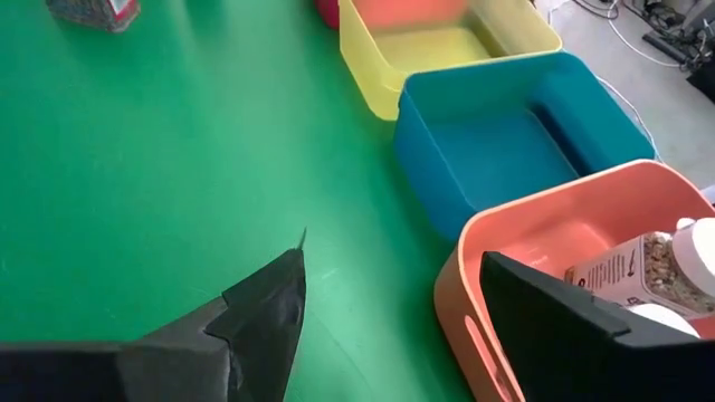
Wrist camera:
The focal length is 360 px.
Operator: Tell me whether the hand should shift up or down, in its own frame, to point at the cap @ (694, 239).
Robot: Down.
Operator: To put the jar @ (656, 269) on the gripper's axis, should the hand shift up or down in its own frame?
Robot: Down.
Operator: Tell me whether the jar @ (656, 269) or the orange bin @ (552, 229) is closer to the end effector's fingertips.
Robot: The jar.
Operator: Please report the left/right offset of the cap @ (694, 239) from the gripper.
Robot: Right by 168 mm.
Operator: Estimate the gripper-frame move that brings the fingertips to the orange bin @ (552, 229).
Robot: Right by 148 mm, then down by 72 mm, then forward by 182 mm.
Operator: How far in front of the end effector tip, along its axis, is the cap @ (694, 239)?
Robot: 79 mm.
